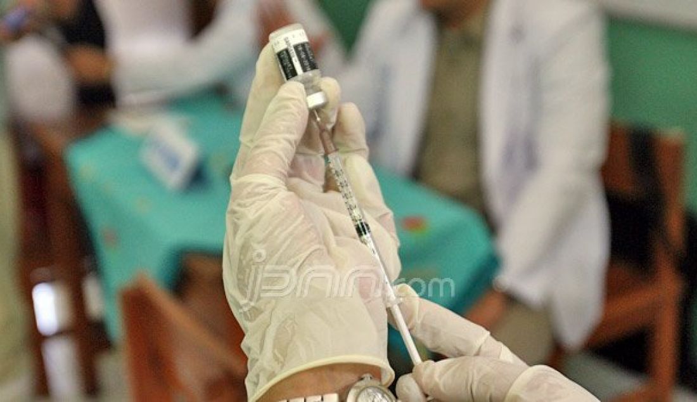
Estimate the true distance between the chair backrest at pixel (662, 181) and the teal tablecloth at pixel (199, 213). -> 0.94 metres.
